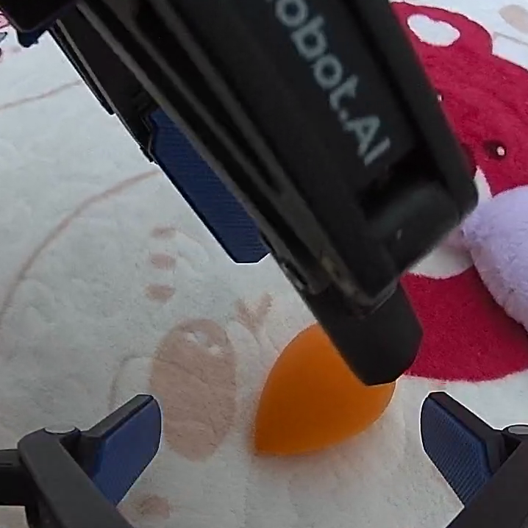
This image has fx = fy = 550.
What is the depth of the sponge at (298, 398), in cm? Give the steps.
Real span ≈ 3.4 cm
Opposite edges: (267, 374), (350, 438)
Span in pixels = sqrt((350 - 267)^2 + (438 - 374)^2) = 105 px
Distance from the camera = focal length * real span / span in pixels = 550 * 3.4 / 105 = 17.8 cm
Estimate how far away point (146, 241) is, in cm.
22.6
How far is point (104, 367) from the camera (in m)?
0.191
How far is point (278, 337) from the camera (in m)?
0.205
